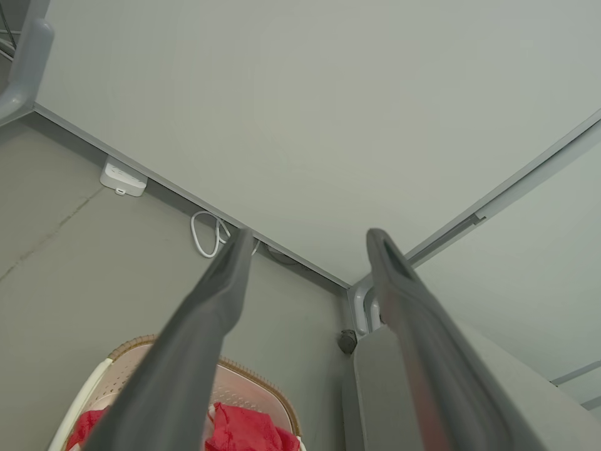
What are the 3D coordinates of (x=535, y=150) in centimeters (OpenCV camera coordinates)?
(55.9, -17.8, 67.4)

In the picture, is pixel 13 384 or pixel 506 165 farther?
pixel 506 165

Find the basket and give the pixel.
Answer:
(133, 350)

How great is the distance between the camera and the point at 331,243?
0.87m

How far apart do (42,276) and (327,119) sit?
0.59m

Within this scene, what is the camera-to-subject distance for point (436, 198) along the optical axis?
2.516 feet

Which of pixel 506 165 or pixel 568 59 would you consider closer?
pixel 568 59

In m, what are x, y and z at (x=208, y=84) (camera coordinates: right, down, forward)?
(-0.181, -0.281, 0.609)

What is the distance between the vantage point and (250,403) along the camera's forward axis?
487mm

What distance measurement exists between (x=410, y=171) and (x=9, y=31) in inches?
39.50

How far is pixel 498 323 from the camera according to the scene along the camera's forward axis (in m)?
1.09

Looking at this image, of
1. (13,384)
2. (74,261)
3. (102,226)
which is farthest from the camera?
(102,226)

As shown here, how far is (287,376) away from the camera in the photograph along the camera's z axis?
0.71 m

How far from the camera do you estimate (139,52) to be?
57.6 centimetres

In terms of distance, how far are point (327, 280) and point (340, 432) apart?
17.73 inches

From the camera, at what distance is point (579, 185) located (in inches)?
28.36

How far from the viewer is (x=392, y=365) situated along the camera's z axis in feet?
1.99

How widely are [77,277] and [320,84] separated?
57.6 centimetres
